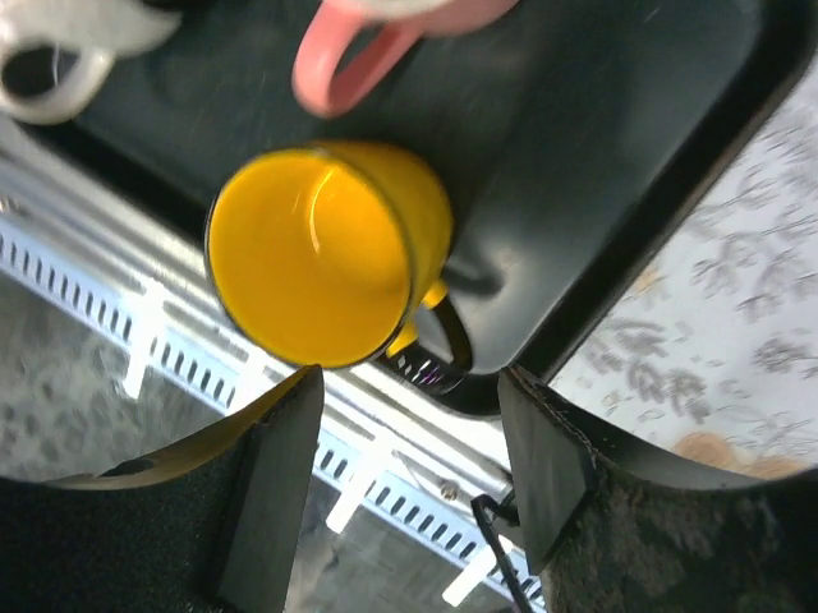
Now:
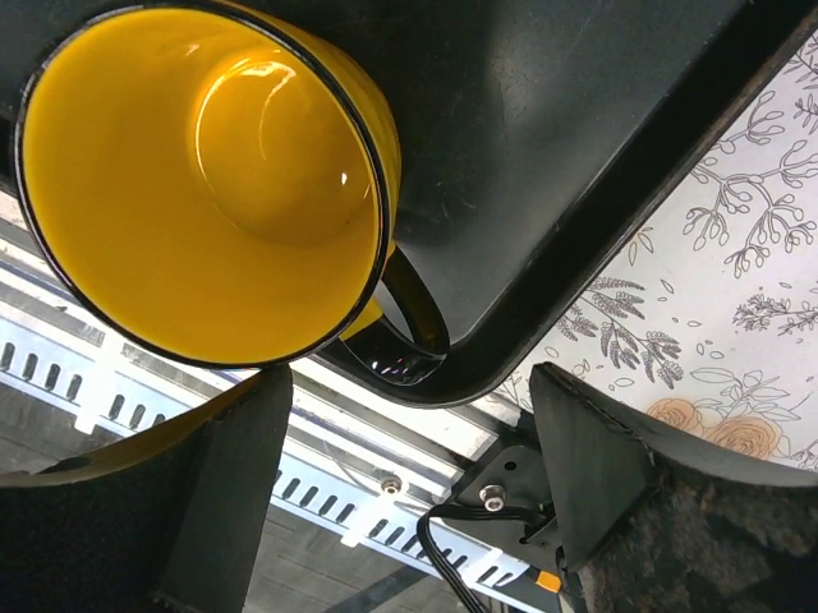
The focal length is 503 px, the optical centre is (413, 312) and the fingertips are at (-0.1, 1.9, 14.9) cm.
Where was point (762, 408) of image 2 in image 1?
[799, 450]
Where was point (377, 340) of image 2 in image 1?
[417, 355]
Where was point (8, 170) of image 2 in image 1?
[201, 239]
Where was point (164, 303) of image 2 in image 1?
[282, 326]
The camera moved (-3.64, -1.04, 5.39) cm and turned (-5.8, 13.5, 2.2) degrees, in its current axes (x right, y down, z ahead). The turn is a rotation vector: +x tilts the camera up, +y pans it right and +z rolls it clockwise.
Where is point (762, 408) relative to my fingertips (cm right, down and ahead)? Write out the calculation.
Match in image 1: (799, 450)
Lens distortion: small
Corrected for the turn = (799, 450) rotated by (5.8, -13.5, -2.2) degrees = (635, 372)
Shift in x = 635 - 762 = -127 px
Pixels from centre = 635 - 413 = 222 px
Depth = (focal length * move right - pixels from centre * move ahead) / shift = (503 * (-3.64) - 222 * 5.39) / (-127) = (-1830.92 - 1196.58) / (-127) = -3027.5 / (-127) = 23.8 cm
Right of the camera ~ 16.8 cm
Down from the camera ~ 4.6 cm
From the fingertips = (right, down, depth) - fingertips = (16.8, 4.6, 23.8) - (-0.1, 1.9, 14.9) = (16.9, 2.7, 8.9) cm
Would the fingertips close on that exact spot? no
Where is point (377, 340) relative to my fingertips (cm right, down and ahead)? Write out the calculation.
Match in image 1: (417, 355)
Lens distortion: small
Corrected for the turn = (417, 355) rotated by (5.8, -13.5, -2.2) degrees = (297, 306)
Shift in x = 297 - 377 = -80 px
Pixels from centre = 297 - 413 = -116 px
Depth = (focal length * move right - pixels from centre * move ahead) / shift = (503 * (-3.64) - (-116) * 5.39) / (-80) = (-1830.92 - (-625.24)) / (-80) = -1205.68 / (-80) = 15.1 cm
Right of the camera = (x - centre x) * depth / focal length = (377 - 413) * 15.1 / 503 = -1.1 cm
Down from the camera = (y - centre y) * depth / focal length = (340 - 312) * 15.1 / 503 = 0.8 cm
From the fingertips = (right, down, depth) - fingertips = (-1.1, 0.8, 15.1) - (-0.1, 1.9, 14.9) = (-1.0, -1.1, 0.2) cm
Would the fingertips close on that exact spot? maybe
